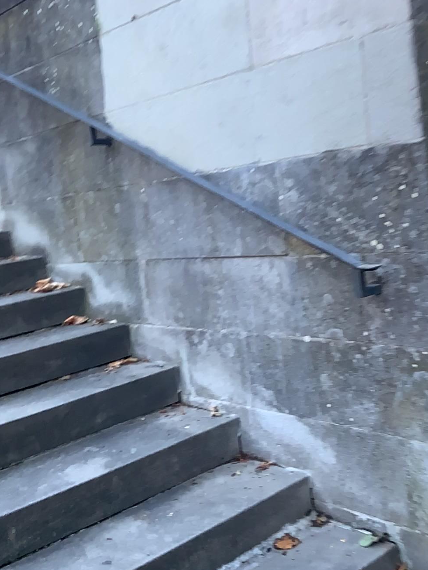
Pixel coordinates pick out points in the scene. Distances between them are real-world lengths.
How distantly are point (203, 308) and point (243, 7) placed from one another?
3.58ft

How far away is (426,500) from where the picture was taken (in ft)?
6.64

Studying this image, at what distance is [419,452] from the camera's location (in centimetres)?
202

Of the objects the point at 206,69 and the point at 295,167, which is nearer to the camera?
the point at 295,167

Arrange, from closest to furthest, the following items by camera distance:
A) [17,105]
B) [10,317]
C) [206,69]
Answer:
[206,69] → [10,317] → [17,105]

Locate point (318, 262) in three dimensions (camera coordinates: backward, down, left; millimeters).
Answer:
(-2215, -72, -333)

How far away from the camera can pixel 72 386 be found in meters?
2.66

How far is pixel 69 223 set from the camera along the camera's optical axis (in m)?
3.35

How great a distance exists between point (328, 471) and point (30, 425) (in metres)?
1.01

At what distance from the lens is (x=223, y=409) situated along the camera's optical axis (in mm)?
2661

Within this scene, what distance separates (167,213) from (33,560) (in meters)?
1.33

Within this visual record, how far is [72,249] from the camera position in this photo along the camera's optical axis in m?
3.36

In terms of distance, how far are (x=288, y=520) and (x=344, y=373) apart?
515 millimetres

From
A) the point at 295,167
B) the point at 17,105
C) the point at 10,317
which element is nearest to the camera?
the point at 295,167

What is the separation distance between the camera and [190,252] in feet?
8.80

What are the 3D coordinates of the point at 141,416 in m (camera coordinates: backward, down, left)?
(-2.69, 0.50, 0.27)

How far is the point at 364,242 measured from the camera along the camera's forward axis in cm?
207

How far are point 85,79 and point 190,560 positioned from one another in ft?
6.77

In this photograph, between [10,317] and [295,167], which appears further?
[10,317]

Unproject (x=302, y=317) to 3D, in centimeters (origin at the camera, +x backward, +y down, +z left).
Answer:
(-230, 11, -29)

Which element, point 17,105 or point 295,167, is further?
point 17,105

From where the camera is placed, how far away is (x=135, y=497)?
2.30 metres

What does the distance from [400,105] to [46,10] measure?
2034 millimetres
